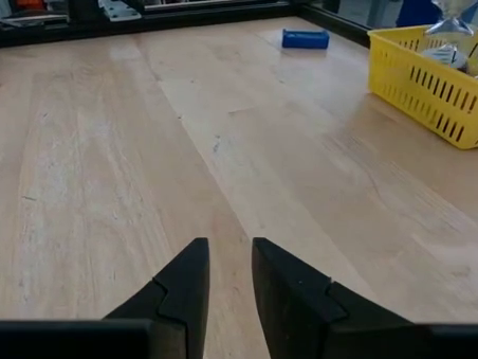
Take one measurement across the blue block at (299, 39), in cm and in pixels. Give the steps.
Physical size ~ 6.3 cm
Edge pixels: (281, 39), (329, 39)
Apparent size = 329 - 281 = 48 px
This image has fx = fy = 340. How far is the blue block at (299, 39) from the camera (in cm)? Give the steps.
Depth = focal length * physical size / apparent size = 340 * 6.3 / 48 = 44.6 cm
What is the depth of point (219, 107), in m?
0.344
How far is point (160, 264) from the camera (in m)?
0.197
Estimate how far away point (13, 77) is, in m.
0.418
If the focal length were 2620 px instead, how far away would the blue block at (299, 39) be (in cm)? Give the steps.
Depth = focal length * physical size / apparent size = 2620 * 6.3 / 48 = 343.9 cm
